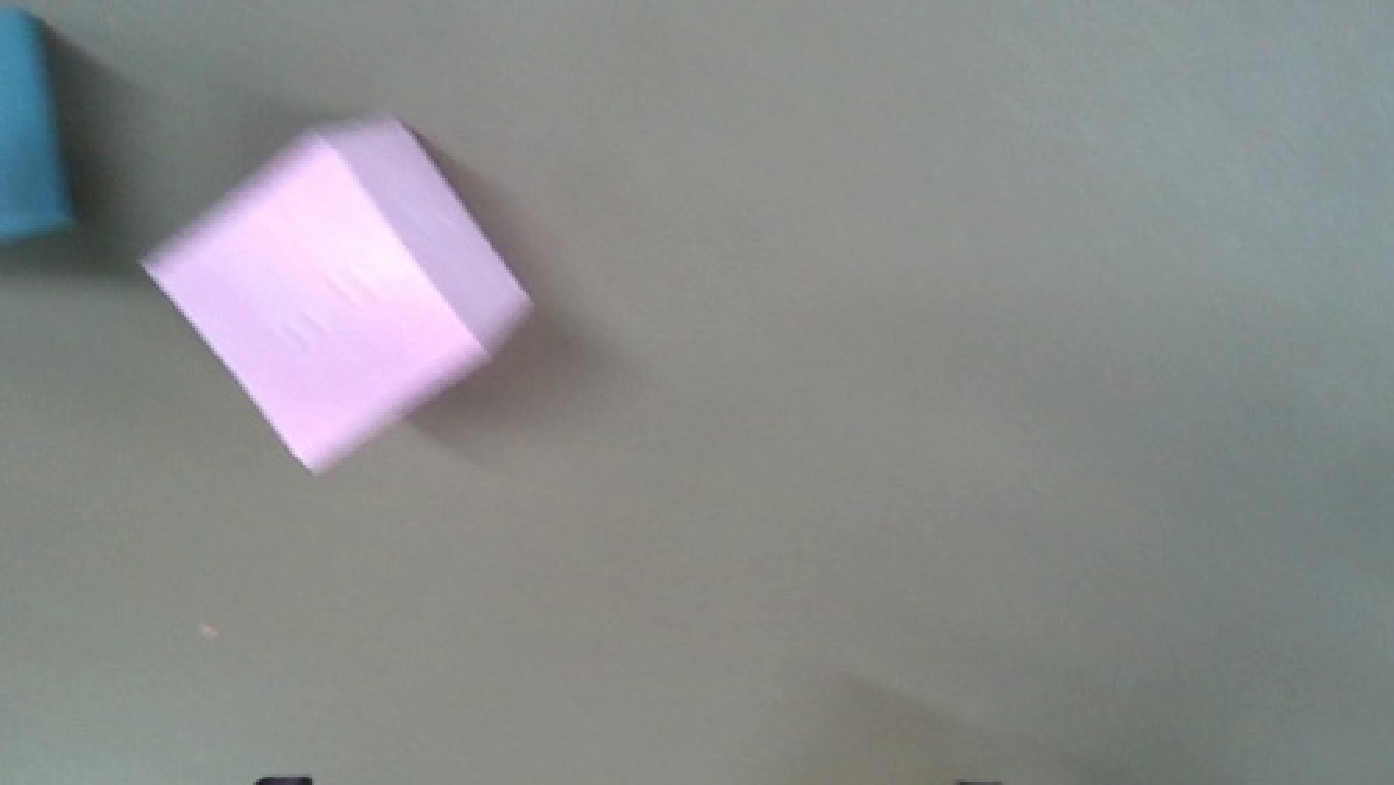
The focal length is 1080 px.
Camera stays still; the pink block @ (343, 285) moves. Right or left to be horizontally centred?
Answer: right
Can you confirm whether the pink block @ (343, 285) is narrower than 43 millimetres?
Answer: No
